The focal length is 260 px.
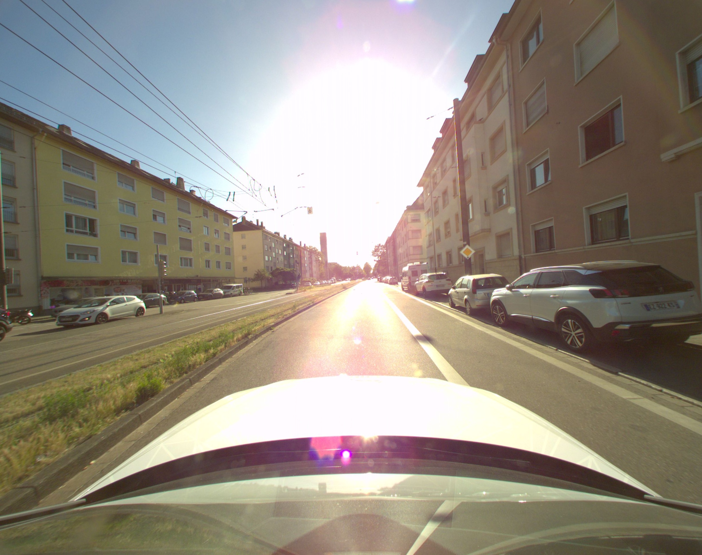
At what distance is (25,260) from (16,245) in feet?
3.98

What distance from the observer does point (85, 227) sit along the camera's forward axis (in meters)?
25.7

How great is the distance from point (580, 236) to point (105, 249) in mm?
38135

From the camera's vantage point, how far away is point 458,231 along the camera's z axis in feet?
78.2

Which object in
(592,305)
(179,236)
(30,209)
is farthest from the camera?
(179,236)

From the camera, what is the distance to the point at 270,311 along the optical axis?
13.3 meters

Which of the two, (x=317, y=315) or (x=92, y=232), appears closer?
(x=317, y=315)

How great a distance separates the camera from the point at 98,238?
26205 millimetres

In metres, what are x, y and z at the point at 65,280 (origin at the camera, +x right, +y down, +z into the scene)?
(-25.42, 0.40, 23.02)

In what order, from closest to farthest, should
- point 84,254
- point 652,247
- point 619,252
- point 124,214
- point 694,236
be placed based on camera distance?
point 694,236, point 652,247, point 619,252, point 84,254, point 124,214

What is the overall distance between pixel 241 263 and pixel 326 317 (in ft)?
211

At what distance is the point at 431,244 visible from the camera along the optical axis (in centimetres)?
3472

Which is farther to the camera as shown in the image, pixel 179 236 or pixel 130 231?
pixel 179 236

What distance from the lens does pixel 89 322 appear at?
13508mm

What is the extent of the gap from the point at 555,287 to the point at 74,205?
3599 cm

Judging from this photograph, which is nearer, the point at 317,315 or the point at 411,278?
the point at 317,315

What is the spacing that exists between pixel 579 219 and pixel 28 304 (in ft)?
118

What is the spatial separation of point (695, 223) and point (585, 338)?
5336 millimetres

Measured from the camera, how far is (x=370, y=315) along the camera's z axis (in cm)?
1055

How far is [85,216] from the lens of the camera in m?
25.0

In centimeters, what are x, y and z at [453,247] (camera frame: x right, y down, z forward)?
(942, -271, 2526)

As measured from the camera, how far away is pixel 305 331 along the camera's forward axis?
7.65m

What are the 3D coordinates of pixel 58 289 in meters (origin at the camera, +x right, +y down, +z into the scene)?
(-26.00, 1.16, 22.94)
